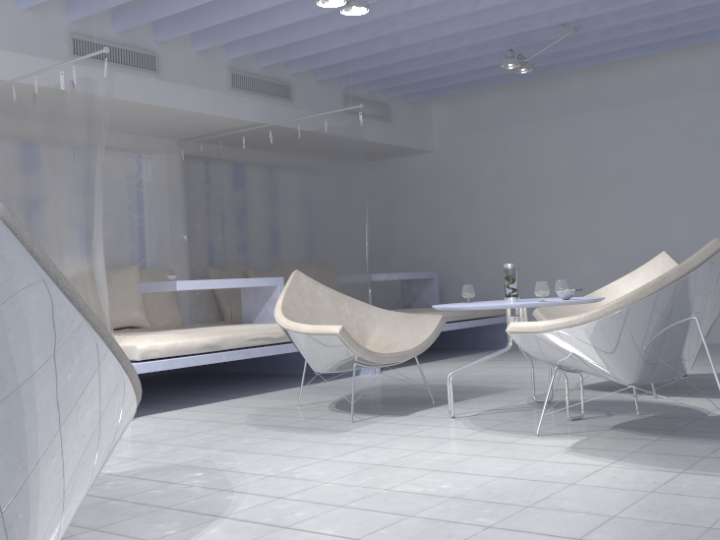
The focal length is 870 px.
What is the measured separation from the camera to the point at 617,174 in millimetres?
7834

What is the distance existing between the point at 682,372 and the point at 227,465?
1827 millimetres

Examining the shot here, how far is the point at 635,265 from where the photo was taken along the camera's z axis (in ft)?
25.4

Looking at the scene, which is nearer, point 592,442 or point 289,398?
point 592,442

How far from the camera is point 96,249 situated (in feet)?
15.3

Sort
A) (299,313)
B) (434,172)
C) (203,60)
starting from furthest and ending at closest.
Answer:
1. (434,172)
2. (203,60)
3. (299,313)

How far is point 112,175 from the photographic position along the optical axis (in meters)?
7.31

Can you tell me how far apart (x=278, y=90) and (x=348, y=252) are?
1635 millimetres

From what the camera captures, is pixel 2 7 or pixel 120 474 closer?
pixel 120 474

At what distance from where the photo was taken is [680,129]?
748 centimetres

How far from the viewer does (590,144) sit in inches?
314

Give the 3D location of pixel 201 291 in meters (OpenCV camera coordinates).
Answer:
(-1.35, 0.18, 7.47)

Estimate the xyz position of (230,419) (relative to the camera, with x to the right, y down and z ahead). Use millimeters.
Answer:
(-664, 767, 4521)

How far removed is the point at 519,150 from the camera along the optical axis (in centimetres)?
843

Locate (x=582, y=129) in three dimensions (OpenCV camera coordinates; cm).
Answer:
(207, -131, 803)

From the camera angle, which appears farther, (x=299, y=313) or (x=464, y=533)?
(x=299, y=313)

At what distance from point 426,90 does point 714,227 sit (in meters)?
3.00

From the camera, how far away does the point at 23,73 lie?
5383 millimetres

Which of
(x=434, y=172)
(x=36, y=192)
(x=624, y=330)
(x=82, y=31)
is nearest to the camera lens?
(x=624, y=330)

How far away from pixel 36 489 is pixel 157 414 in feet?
13.1

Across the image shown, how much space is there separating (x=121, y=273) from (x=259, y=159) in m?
1.42

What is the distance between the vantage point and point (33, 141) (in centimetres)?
513

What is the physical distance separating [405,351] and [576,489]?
188 cm
